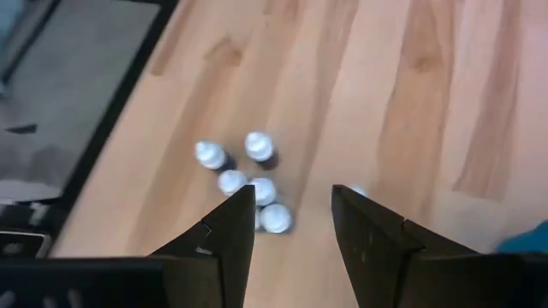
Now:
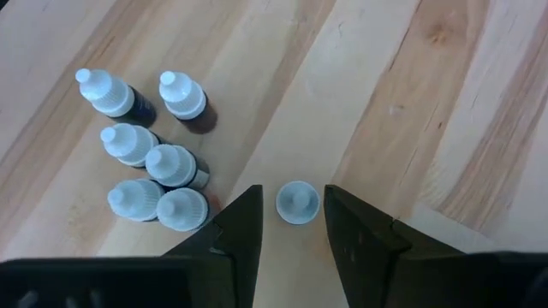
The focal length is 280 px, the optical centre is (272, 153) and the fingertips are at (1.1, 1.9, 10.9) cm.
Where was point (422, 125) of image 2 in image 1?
[427, 131]
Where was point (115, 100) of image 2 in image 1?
[216, 158]
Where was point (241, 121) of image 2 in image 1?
[297, 156]
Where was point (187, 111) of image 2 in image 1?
[264, 155]
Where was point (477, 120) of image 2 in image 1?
[467, 119]
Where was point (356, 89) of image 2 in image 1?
[372, 116]
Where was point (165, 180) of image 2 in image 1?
[262, 201]
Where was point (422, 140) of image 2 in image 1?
[429, 142]
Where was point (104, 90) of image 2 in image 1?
[210, 153]
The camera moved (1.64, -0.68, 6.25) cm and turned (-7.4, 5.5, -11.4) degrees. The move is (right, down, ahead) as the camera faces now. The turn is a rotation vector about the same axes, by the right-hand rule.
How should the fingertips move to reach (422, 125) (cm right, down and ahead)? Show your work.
Same point in image 1: (427, 131)
Lens distortion: small
Corrected for the turn = (427, 131) rotated by (7.4, -5.5, 11.4) degrees = (400, 124)
Parallax in x = 400 - 422 = -22 px
Pixels from centre = 400 - 272 = 128 px
Depth = (focal length * move right - pixels from centre * move ahead) / parallax = (280 * 1.64 - 128 * 6.25) / (-22) = (459.2 - 800) / (-22) = -340.8 / (-22) = 15.5 cm
Right of the camera = (x - centre x) * depth / focal length = (422 - 272) * 15.5 / 280 = 8.3 cm
Down from the camera = (y - centre y) * depth / focal length = (125 - 153) * 15.5 / 280 = -1.6 cm
From the fingertips = (right, down, depth) - fingertips = (8.3, -1.6, 15.5) - (1.1, 1.9, 10.9) = (7.2, -3.5, 4.6) cm
Is that point where the fingertips would close? no
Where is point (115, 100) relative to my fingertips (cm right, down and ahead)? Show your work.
Same point in image 1: (216, 158)
Lens distortion: small
Corrected for the turn = (216, 158) rotated by (7.4, -5.5, 11.4) degrees = (191, 107)
Parallax in x = 191 - 115 = 76 px
Pixels from centre = 191 - 272 = -81 px
Depth = (focal length * move right - pixels from centre * move ahead) / parallax = (280 * 1.64 - (-81) * 6.25) / 76 = (459.2 - (-506.25)) / 76 = 965.45 / 76 = 12.7 cm
Right of the camera = (x - centre x) * depth / focal length = (115 - 272) * 12.7 / 280 = -7.1 cm
Down from the camera = (y - centre y) * depth / focal length = (100 - 153) * 12.7 / 280 = -2.4 cm
From the fingertips = (right, down, depth) - fingertips = (-7.1, -2.4, 12.7) - (1.1, 1.9, 10.9) = (-8.2, -4.3, 1.8) cm
Is that point where the fingertips would close? no
